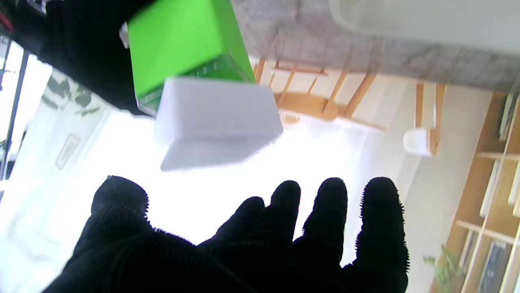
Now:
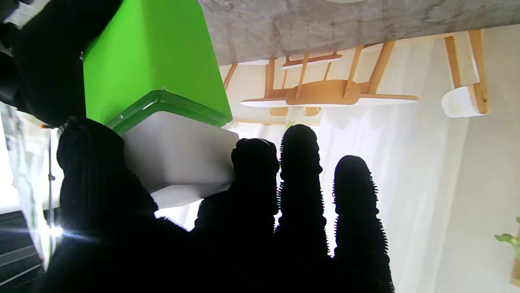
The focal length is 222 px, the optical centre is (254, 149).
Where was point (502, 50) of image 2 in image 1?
[458, 106]
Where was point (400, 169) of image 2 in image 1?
[359, 189]
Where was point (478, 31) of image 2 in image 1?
[443, 85]
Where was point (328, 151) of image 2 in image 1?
[299, 160]
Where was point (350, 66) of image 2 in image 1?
[333, 86]
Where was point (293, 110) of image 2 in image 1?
hidden
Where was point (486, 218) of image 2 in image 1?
[419, 242]
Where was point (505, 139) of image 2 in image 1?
[445, 179]
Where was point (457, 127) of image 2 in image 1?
[410, 163]
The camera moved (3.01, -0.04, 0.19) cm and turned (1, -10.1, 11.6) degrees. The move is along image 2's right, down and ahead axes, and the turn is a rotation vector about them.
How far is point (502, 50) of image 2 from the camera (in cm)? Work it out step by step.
Match in image 1: (458, 106)
Lens distortion: too large to triangulate
Depth ~ 30.7 cm
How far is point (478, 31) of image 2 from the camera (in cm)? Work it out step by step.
Match in image 1: (443, 85)
Lens distortion: too large to triangulate
Depth ~ 33.0 cm
